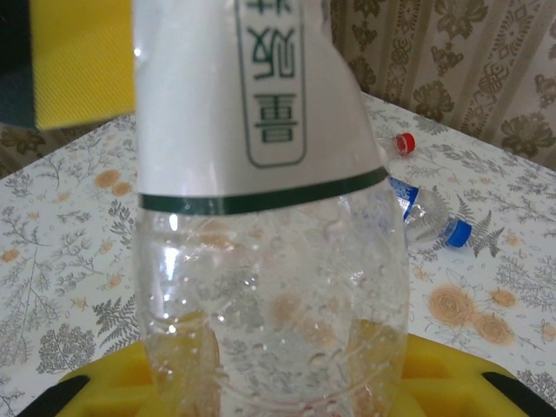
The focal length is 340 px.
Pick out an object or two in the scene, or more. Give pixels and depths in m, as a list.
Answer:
- red cap [400,143]: 0.487 m

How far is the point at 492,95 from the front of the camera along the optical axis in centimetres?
47.8

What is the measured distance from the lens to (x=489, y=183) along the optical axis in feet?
1.49

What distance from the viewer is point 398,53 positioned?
1.765 ft

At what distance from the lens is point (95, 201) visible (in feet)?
1.64

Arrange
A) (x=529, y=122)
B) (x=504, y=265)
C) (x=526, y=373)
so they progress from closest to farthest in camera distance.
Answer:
(x=526, y=373) → (x=504, y=265) → (x=529, y=122)

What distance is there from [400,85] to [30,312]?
62.1 centimetres

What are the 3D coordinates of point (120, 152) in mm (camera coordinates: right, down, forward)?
(-270, -94, 569)

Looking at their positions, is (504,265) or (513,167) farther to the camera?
(513,167)

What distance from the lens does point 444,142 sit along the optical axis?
1.685 ft

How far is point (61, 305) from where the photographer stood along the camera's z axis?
0.39 m

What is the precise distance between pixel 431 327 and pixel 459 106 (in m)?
0.35

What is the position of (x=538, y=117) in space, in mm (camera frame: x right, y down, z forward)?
(349, -123, 454)

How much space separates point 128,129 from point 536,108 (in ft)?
2.09

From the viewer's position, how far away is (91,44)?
0.321ft

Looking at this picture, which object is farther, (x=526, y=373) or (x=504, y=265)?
(x=504, y=265)

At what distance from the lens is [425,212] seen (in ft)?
1.25
